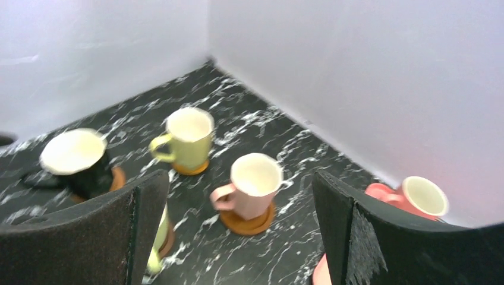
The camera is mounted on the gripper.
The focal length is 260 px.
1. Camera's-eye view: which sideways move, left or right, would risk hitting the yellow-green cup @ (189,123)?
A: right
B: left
B: left
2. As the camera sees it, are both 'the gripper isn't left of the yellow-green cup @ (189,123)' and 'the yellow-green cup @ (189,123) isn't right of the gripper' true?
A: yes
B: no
A: yes
